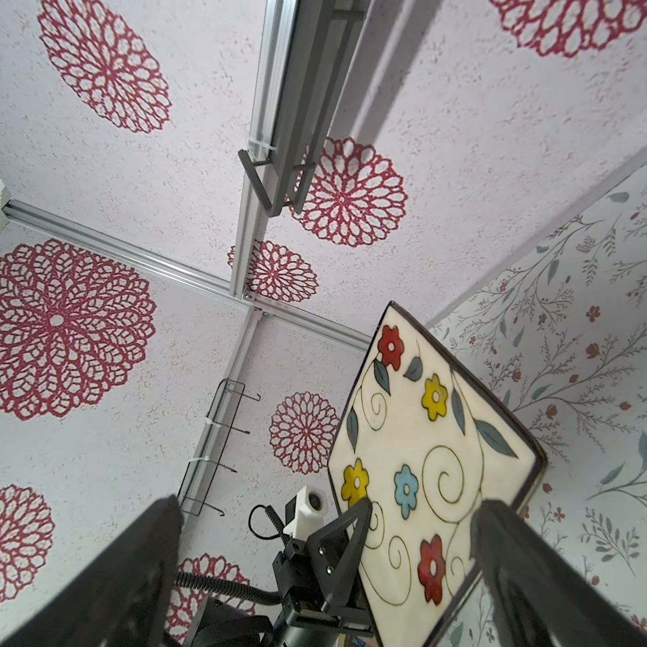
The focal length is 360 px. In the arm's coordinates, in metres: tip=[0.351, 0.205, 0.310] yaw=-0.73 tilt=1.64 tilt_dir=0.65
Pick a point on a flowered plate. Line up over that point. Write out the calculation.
Flowered plate: at (432, 450)
Going straight down, the gripper lands: right of the picture
Offset right in the picture: about -0.060 m
Offset up in the picture: about 0.169 m
Picture right, in the arm's axes = (cos(yaw), sin(yaw)) = (cos(-0.73), sin(-0.73)) = (0.745, -0.667)
Picture up, in the arm's axes = (-sin(yaw), cos(yaw)) = (0.667, 0.745)
Move = offset right * picture right + offset up * picture up = -0.060 * (0.745, -0.667) + 0.169 * (0.667, 0.745) = (0.068, 0.166) m
Goal = tip + move = (0.351, 0.205) + (0.068, 0.166) = (0.419, 0.371) m
Distance to move = sqrt(0.068^2 + 0.166^2) = 0.179 m
Already lined up (within 0.02 m)? 0.179 >= 0.02, so no
